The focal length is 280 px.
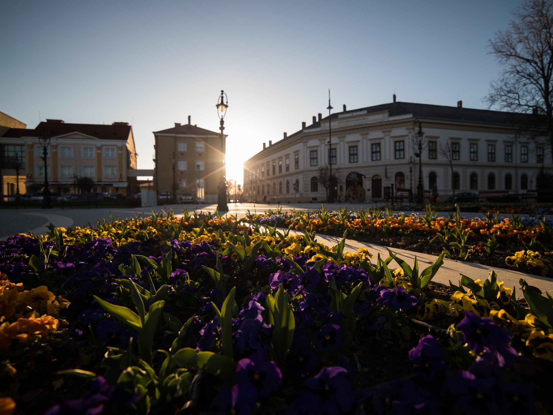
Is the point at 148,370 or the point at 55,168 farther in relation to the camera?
the point at 55,168

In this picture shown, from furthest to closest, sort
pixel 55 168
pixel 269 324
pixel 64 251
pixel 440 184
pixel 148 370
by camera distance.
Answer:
1. pixel 55 168
2. pixel 440 184
3. pixel 64 251
4. pixel 269 324
5. pixel 148 370

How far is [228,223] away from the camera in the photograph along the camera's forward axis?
553 cm

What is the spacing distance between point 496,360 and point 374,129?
37.7 metres

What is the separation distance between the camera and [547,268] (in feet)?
7.86

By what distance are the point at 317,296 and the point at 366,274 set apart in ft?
1.68

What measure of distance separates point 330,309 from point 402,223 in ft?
12.4

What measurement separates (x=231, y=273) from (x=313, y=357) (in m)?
1.31

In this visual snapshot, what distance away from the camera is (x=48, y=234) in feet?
13.3

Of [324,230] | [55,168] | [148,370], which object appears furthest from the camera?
[55,168]

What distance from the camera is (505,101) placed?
66.1 feet

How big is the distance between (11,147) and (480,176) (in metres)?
65.8

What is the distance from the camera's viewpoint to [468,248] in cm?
334

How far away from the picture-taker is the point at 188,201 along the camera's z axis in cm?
3101

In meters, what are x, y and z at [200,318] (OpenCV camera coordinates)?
(-0.42, 0.61, 1.58)

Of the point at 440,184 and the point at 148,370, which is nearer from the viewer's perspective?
the point at 148,370

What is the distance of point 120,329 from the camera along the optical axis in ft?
4.42

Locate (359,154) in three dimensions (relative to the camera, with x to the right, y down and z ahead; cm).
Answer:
(1079, -690, 3625)

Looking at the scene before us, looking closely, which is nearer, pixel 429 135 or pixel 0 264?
pixel 0 264

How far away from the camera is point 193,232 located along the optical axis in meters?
4.01

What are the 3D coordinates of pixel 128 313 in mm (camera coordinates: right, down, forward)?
(-630, 452, 1237)

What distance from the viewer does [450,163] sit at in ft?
110

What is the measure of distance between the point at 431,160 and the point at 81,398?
39.4m
